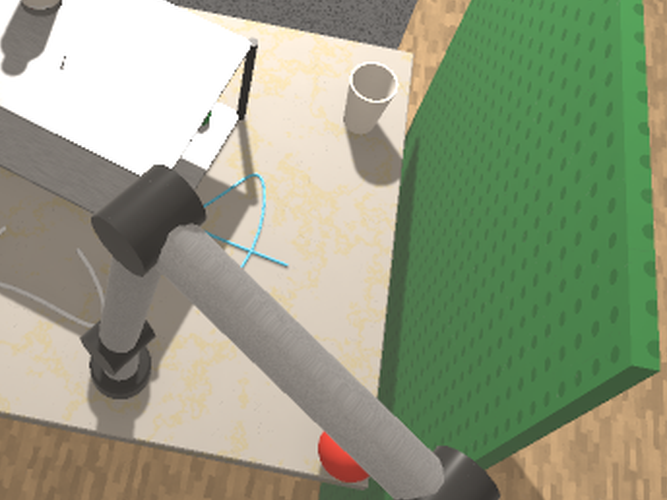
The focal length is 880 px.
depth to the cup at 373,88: 53 in
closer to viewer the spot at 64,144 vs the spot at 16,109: the spot at 16,109
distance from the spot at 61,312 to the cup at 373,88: 22 in
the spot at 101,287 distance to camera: 47 in
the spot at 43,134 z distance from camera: 50 in
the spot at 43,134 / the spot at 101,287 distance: 10 in
